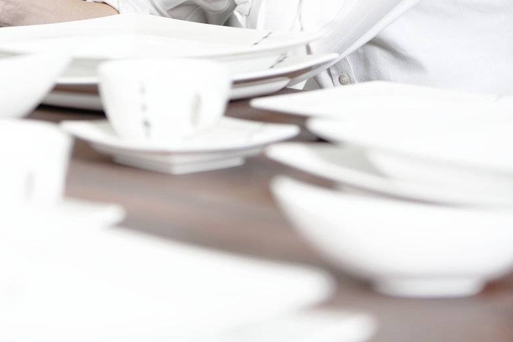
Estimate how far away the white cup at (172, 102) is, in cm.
189.0
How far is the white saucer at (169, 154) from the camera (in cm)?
189.5
